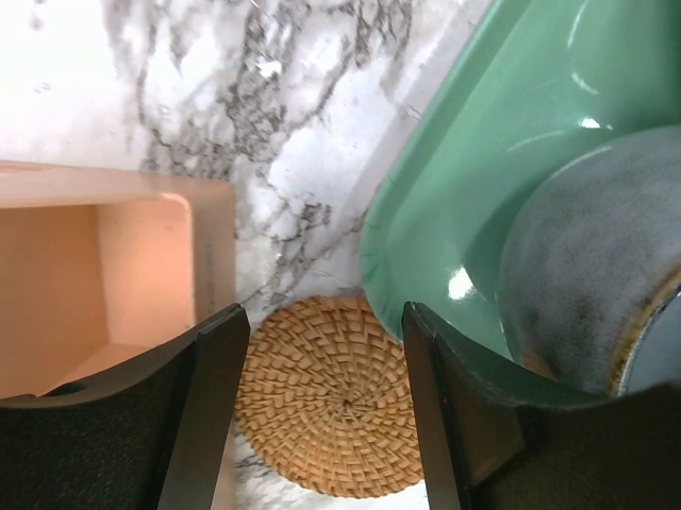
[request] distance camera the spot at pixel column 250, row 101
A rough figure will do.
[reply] 16 cm
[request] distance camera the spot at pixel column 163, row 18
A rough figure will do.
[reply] 16 cm
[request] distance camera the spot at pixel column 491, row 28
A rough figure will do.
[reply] 14 cm
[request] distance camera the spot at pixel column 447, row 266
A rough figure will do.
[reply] 17 cm
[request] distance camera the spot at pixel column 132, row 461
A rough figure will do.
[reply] 7 cm
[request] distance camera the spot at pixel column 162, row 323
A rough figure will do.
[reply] 19 cm
